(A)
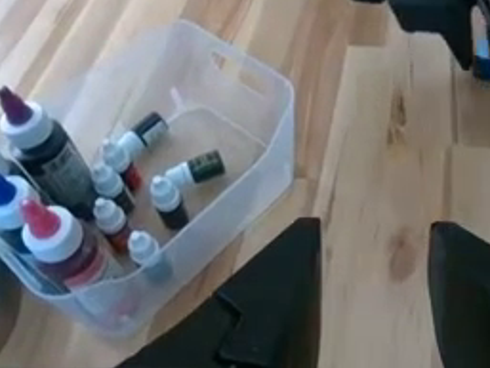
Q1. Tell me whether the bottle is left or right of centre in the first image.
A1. left

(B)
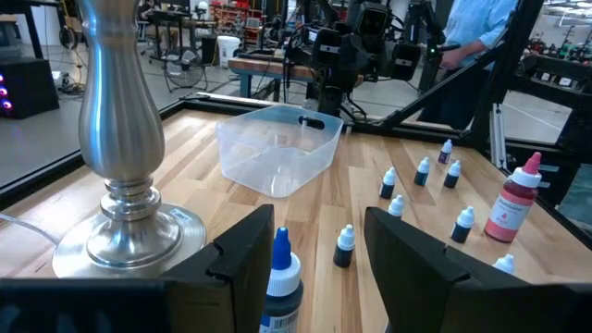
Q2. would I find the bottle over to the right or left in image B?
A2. right

